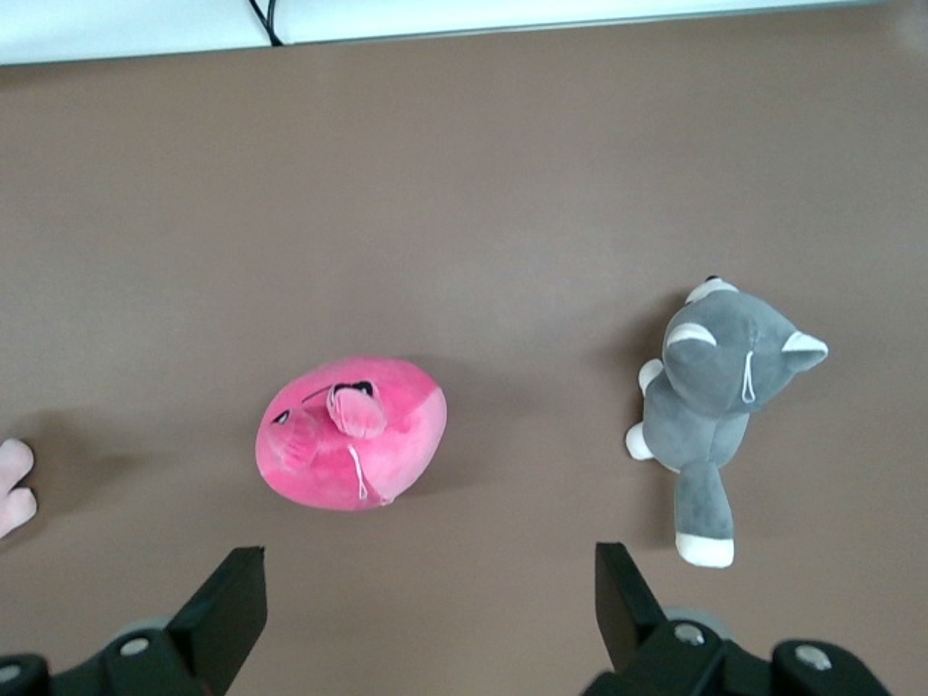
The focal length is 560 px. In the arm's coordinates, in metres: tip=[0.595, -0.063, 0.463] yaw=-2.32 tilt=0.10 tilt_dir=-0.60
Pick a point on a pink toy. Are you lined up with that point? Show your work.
Pink toy: pixel (350, 434)
Spot straight below the gripper: (461, 398)
Offset right in the image ~ -0.086 m
Offset up in the image ~ -0.010 m
Image right, in the arm's axes = (cos(yaw), sin(yaw)) = (cos(-2.32), sin(-2.32)) = (-0.681, -0.732)
Image up, in the arm's axes = (-sin(yaw), cos(yaw)) = (0.732, -0.681)
Move = offset right * image right + offset up * image up = -0.086 * (-0.681, -0.732) + (-0.010) * (0.732, -0.681) = (0.051, 0.070) m
Target = tip + move = (0.595, -0.063) + (0.051, 0.070) = (0.646, 0.007) m
Distance to move = sqrt(0.051**2 + 0.070**2) = 0.087 m
Lined up (within 0.02 m)? 0.087 >= 0.02, so no
